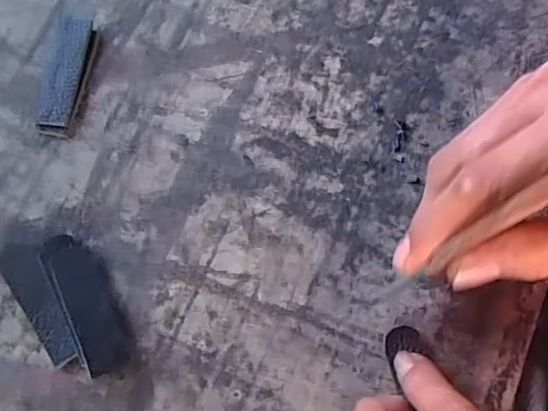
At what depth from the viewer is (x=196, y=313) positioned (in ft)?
0.782

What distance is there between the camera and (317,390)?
0.756 ft

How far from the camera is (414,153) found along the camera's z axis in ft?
0.866

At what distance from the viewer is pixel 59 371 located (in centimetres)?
22.9

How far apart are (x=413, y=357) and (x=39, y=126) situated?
8.12 inches

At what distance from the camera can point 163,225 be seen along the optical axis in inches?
9.81

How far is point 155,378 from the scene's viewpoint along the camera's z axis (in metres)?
0.229

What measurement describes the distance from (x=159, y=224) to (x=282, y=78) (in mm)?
99

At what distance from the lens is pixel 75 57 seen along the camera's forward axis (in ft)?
0.889

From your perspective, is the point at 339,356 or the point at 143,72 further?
the point at 143,72

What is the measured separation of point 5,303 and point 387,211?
0.182 metres

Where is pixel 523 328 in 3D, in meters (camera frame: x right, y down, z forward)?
(0.114, 0.056, 0.240)

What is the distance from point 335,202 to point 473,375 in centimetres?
10.0

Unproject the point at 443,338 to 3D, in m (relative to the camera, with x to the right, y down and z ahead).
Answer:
(0.077, 0.061, 0.238)

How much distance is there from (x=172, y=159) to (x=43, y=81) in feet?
0.257

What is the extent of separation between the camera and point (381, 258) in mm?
248

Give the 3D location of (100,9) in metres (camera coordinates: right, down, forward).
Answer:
(-0.093, -0.105, 0.281)

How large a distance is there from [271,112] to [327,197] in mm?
53

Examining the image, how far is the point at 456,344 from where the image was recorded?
0.238 meters

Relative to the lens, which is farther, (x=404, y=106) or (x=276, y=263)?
(x=404, y=106)
